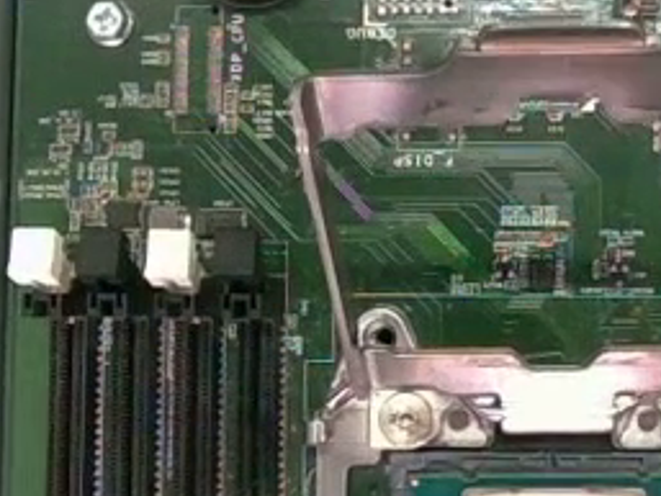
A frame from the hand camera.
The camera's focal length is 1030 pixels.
[INFO] camera-to-spot at (564, 271) distance (centimeters): 16.2
[INFO] distance camera to the cpu cover seen at (564, 80) (centimeters): 16.4
[INFO] the spot at (340, 430) range from camera (centimeters): 16.5
[INFO] distance camera to the spot at (369, 224) (centimeters): 16.8
[INFO] camera range to the spot at (523, 114) (centimeters): 16.5
